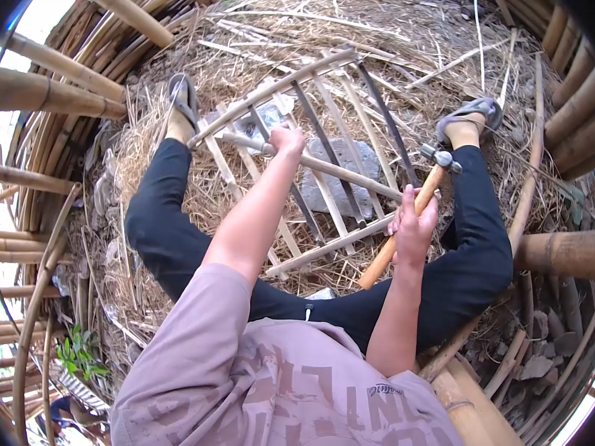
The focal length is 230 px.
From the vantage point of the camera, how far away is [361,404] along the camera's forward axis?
0.705 feet

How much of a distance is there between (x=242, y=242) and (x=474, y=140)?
0.637m

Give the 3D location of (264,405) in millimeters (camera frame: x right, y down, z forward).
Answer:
(-31, 171, 162)

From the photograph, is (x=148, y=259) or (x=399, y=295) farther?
(x=148, y=259)

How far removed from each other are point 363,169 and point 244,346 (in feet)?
1.551

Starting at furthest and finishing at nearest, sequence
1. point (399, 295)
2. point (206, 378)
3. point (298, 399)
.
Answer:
point (399, 295)
point (298, 399)
point (206, 378)

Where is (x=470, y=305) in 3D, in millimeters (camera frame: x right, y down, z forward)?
(314, 147, 306)

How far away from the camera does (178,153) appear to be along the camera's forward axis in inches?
23.06

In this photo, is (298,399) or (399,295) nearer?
(298,399)

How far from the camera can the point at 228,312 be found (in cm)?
22.7

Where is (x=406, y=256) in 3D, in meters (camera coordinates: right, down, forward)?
(0.158, 0.047, 0.303)

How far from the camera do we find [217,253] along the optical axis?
290 mm

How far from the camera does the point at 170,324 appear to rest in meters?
0.191

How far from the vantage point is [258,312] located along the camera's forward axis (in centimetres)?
41.4

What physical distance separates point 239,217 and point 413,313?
31.0 cm

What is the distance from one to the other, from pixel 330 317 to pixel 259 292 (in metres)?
0.155

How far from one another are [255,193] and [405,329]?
0.330 m

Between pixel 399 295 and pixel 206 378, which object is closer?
pixel 206 378

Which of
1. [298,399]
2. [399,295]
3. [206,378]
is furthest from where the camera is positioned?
[399,295]

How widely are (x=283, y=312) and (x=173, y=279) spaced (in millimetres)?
227

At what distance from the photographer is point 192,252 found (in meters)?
0.412

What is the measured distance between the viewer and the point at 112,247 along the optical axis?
80.5 centimetres

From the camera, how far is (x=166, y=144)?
1.905ft
